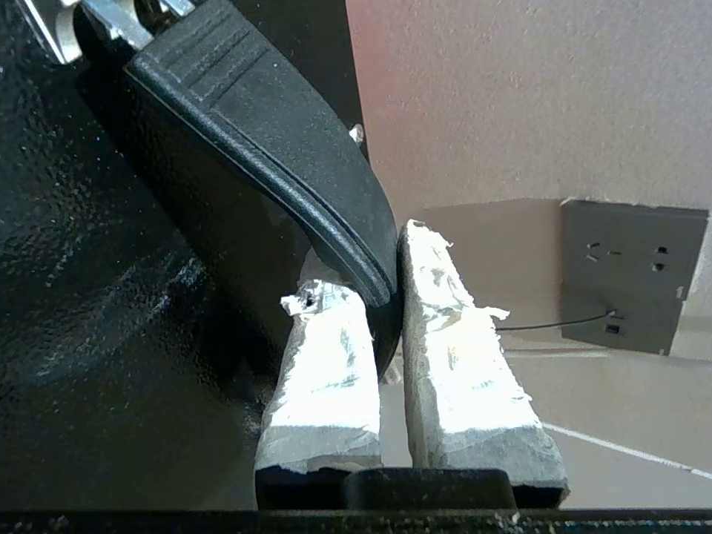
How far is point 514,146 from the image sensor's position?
0.35 m

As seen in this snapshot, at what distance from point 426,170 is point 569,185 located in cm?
10.9

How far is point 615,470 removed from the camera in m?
0.63

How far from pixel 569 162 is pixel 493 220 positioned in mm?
83

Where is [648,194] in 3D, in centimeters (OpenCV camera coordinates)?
(20.0, -5.0, 33.3)

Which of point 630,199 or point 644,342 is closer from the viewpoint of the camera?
point 630,199

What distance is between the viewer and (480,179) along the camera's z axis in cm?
38.0

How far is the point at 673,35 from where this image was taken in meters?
0.26

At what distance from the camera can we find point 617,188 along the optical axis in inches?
13.31

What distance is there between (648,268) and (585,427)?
29.7 cm

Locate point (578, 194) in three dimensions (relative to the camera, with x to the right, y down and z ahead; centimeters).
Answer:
(16.2, -5.3, 35.5)

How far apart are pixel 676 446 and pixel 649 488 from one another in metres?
0.11

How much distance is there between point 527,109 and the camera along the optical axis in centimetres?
32.2

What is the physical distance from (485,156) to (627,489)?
53.9 centimetres

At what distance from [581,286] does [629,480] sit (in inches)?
14.57

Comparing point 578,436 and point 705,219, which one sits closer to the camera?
point 705,219

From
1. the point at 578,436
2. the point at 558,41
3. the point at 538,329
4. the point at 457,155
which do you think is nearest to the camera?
the point at 558,41

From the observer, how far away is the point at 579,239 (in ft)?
1.25

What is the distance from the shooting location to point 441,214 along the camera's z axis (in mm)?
426

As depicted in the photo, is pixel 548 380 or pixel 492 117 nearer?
pixel 492 117

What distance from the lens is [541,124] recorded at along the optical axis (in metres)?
0.33

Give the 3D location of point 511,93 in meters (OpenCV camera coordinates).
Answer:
(0.102, -0.115, 0.318)

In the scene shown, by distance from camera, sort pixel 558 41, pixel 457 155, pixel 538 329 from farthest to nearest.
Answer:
pixel 538 329
pixel 457 155
pixel 558 41
